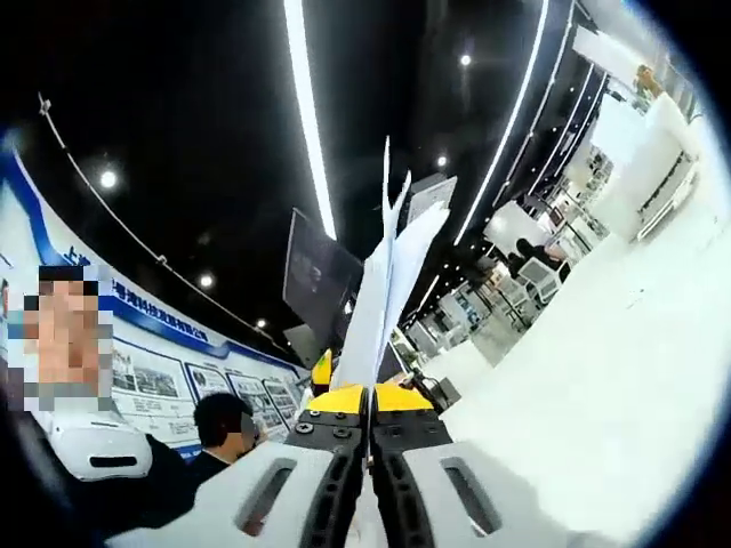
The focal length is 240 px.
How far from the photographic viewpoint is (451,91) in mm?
2212

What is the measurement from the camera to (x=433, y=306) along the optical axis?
18.689 feet

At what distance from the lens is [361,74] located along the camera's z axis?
66.52 inches

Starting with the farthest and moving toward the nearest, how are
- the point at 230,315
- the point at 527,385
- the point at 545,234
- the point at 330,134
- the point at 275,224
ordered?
the point at 545,234
the point at 230,315
the point at 275,224
the point at 330,134
the point at 527,385

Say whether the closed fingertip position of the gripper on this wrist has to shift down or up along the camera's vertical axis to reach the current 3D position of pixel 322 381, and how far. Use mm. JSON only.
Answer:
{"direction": "down", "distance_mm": 87}

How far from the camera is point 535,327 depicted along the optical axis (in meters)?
0.644

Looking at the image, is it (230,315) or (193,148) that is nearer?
(193,148)

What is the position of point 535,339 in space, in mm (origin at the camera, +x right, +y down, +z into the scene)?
(468, 173, 534)

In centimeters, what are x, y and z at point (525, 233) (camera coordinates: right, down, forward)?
(401.6, -111.4, 504.0)

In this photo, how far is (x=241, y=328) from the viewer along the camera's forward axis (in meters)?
3.572

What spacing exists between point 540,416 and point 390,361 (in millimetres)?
623

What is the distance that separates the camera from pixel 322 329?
1.128m

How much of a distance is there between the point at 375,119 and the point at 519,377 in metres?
2.622

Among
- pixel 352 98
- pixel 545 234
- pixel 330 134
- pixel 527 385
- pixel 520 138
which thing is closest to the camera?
pixel 527 385

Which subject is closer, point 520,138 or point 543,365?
point 543,365

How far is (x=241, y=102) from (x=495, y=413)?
2.350 meters

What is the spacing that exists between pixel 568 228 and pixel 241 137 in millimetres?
4180

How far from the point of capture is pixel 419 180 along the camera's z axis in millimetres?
3277

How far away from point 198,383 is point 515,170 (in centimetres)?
681.0

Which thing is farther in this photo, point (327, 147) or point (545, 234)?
point (545, 234)

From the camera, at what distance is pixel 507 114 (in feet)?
9.277

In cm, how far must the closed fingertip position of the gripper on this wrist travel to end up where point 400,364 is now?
67.6

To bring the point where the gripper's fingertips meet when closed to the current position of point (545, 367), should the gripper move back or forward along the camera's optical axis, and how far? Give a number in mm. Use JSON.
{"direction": "forward", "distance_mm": 216}

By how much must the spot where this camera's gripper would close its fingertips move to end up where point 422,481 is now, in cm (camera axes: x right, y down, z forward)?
(0.3, -0.1, -8.2)

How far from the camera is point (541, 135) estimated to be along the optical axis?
379.7cm

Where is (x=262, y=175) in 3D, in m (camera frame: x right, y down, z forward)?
(-1.027, -1.008, 2.057)

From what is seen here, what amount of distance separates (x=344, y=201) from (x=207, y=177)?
5.578 ft
